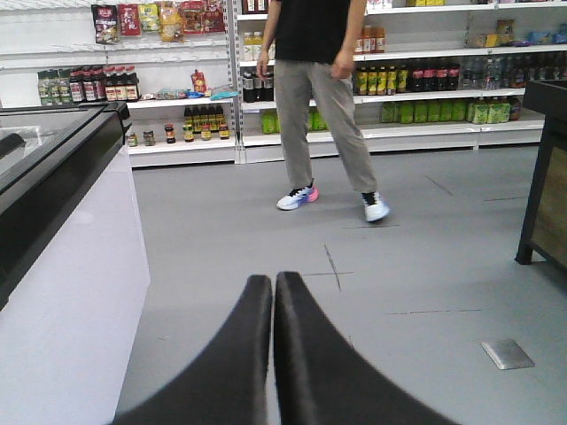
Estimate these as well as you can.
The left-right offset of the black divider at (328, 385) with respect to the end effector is 8 millimetres right.
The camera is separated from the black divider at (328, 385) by 69 millimetres.
